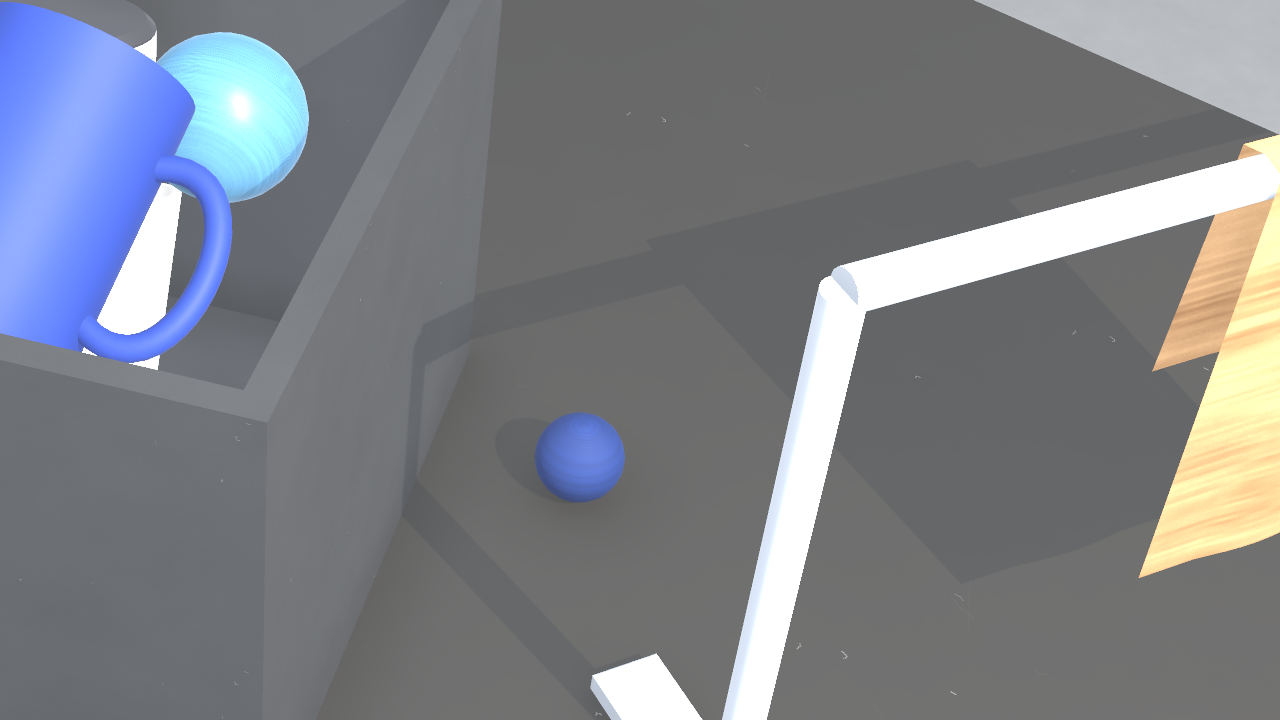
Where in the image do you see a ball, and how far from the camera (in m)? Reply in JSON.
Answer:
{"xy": [239, 111], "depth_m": 0.856}

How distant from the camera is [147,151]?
78.5 centimetres

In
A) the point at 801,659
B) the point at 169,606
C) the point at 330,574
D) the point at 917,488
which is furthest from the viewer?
the point at 917,488

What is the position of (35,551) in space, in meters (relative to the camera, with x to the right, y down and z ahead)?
(-0.204, 0.065, 0.760)

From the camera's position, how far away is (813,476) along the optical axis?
2.436ft

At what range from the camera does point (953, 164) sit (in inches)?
48.60

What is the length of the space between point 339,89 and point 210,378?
15.3 centimetres

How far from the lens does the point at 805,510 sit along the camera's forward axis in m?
0.753

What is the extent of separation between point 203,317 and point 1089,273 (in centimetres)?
45.5

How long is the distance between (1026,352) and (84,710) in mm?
516

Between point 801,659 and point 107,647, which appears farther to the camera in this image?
point 801,659

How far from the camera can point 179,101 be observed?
79.5cm

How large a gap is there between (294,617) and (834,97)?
22.50 inches

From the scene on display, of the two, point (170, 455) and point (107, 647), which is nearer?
point (170, 455)

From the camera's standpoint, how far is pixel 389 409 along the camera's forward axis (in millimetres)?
898

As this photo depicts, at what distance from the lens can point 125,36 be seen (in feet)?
2.967

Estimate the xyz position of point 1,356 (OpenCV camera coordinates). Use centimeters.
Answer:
(-20.0, -0.1, 70.7)

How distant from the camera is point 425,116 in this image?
83.5 centimetres
